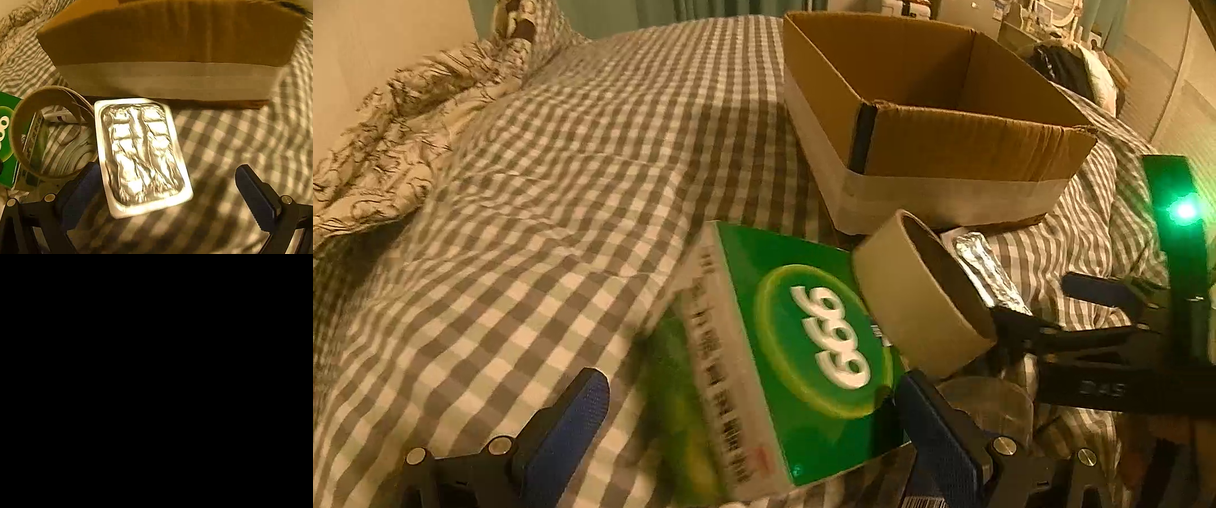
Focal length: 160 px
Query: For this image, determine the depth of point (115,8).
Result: Estimated at 0.074 m.
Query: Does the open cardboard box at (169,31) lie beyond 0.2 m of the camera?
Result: No
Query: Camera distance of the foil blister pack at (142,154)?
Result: It's roughly 0.124 m from the lens.
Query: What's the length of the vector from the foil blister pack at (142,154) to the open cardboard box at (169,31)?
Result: Roughly 0.089 m.
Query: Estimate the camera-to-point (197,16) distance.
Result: Roughly 0.071 m from the viewpoint.
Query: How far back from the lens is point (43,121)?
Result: 0.175 m or so.
